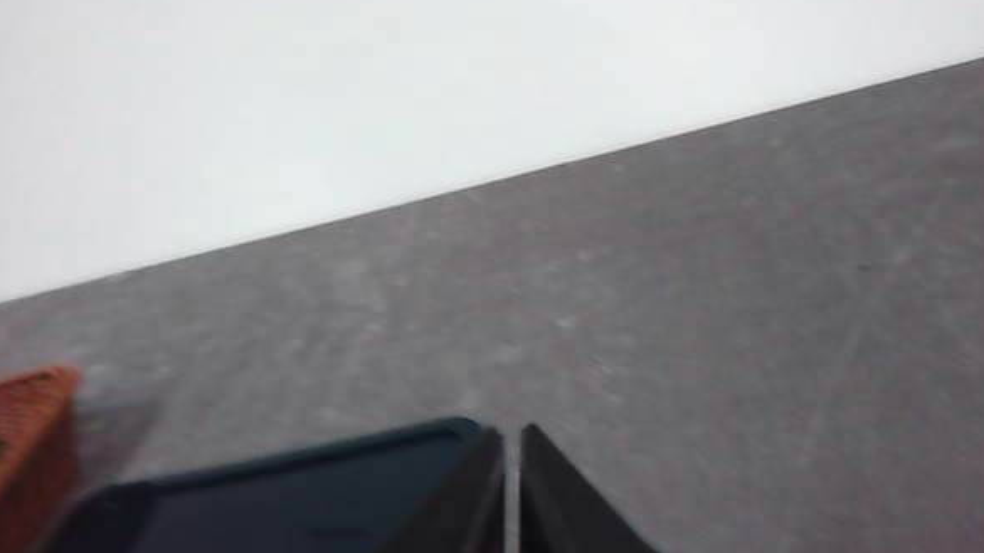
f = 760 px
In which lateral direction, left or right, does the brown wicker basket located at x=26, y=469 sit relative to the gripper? left
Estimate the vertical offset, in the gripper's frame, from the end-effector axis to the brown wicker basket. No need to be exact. down by 8 inches
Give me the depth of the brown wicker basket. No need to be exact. around 18 inches
